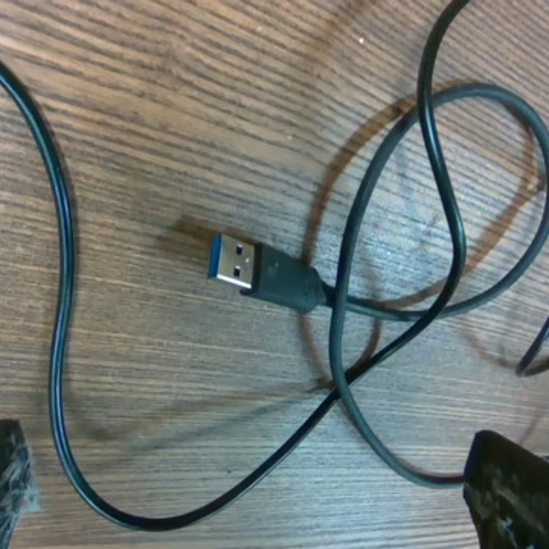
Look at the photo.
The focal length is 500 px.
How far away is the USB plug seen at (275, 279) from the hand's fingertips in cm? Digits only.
5.6
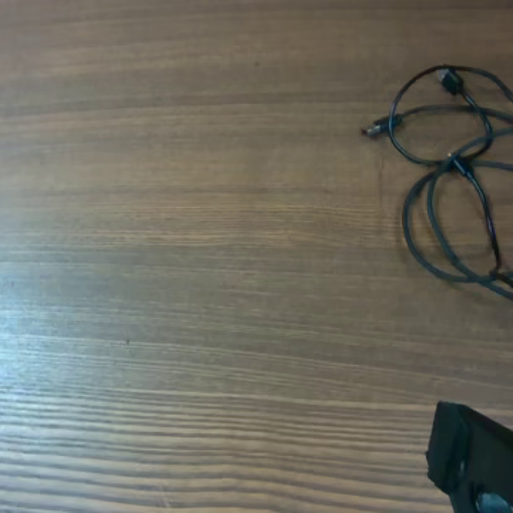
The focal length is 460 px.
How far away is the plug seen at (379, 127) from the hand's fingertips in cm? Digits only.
36.1
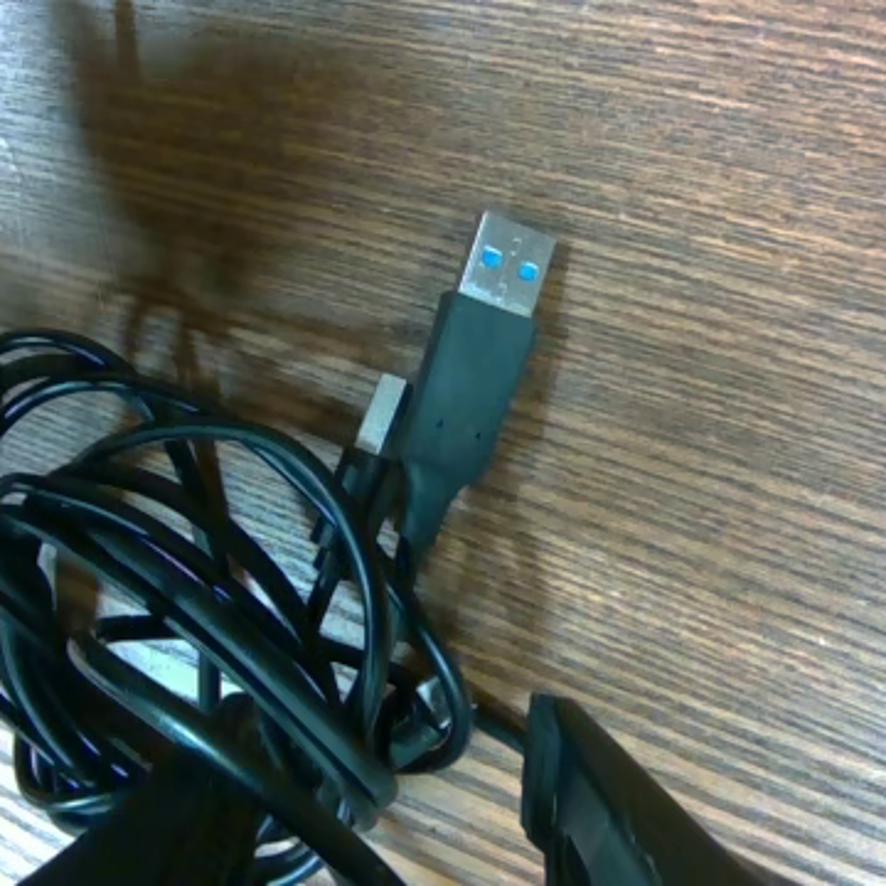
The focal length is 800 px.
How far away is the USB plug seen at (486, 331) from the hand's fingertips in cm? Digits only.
5.7
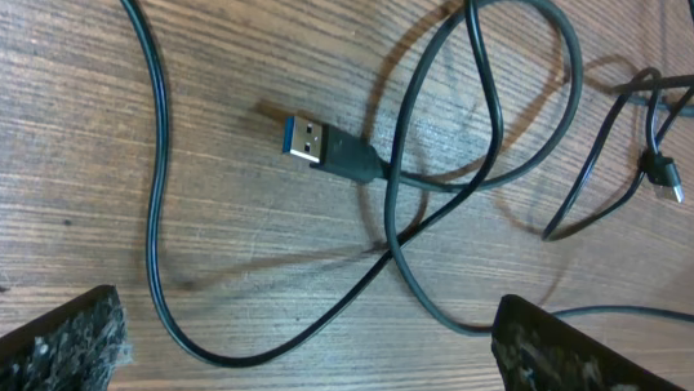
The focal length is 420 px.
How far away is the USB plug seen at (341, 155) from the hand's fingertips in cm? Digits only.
5.9
